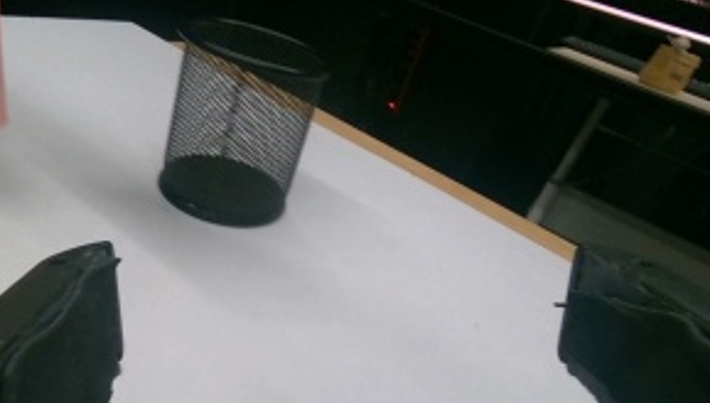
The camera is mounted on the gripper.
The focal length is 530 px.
(1) How far is the cup seen at (237, 124) from where the picture was taken? Answer in centimetres. No need to be exact. Use a full sentence.
Solution: In this image, the depth of the cup seen at (237, 124) is roughly 28 cm.
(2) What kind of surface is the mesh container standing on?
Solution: A white tabletop
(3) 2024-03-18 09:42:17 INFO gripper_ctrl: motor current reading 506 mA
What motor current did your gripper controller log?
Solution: 506 mA
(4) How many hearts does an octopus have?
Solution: Three hearts
(5) Say the depth of the surface at (283, 72). Answer in centimetres. No need to be exact. Use a full sentence.
Solution: Seen from the camera, the surface at (283, 72) lies at a depth of 27 cm.
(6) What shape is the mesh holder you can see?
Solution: It is a round, open-topped cup that gets narrower towards its base.
(7) How far would I have to move to get from the surface at (315, 355) to the cup seen at (237, 124) in a straight line? Answer in centimetres. No need to be exact. Use a full sentence.
Solution: The surface at (315, 355) and the cup seen at (237, 124) are 13 cm apart.
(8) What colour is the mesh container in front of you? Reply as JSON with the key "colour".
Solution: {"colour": "black"}
